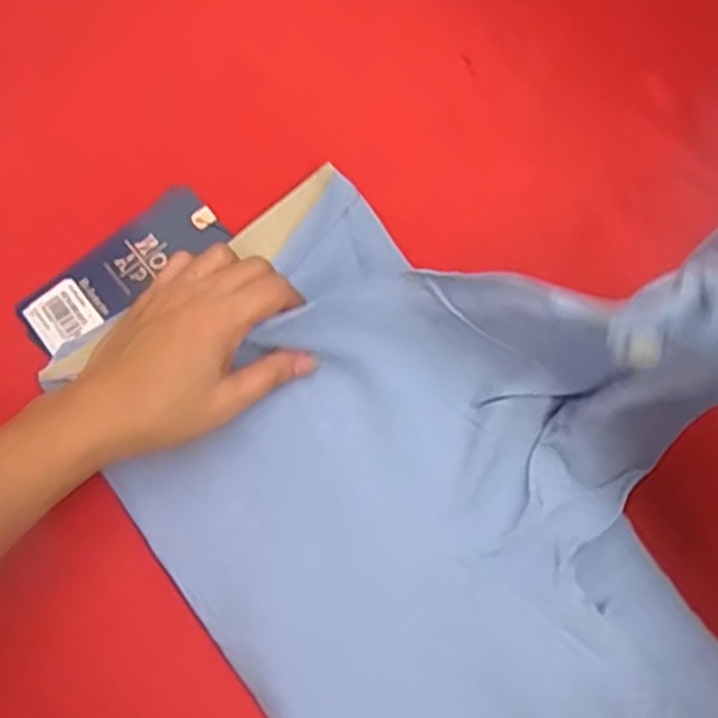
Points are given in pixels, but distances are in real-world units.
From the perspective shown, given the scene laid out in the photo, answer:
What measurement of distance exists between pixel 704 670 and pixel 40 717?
1.117 ft

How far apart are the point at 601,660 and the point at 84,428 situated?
27.5cm

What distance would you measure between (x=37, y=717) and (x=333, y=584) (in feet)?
0.558

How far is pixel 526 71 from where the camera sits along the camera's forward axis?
18.25 inches

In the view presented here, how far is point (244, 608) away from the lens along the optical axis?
35.5 centimetres

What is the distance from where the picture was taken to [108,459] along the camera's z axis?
1.155ft

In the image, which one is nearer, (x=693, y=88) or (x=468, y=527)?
(x=468, y=527)

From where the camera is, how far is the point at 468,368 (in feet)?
1.216

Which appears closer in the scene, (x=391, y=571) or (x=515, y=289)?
(x=515, y=289)

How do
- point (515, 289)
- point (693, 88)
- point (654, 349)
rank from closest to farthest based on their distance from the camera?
1. point (654, 349)
2. point (515, 289)
3. point (693, 88)

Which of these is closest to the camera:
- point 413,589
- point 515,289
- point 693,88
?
point 515,289

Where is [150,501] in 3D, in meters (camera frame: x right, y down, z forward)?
(-0.103, 0.070, 0.361)

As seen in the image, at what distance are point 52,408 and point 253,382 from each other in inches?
3.81

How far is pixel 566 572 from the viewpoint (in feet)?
1.170

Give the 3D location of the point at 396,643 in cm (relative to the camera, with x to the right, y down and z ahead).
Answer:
(1.9, 14.0, 35.9)

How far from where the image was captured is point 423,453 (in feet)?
1.233

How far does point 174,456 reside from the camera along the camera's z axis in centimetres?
36.4

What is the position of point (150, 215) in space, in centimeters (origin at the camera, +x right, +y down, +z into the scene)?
(-12.1, -8.3, 42.1)

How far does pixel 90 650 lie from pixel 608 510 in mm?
282

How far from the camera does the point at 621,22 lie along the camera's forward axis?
46.8 cm

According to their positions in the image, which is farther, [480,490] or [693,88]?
[693,88]

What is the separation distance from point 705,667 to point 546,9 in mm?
400

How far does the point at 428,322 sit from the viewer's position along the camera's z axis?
369mm
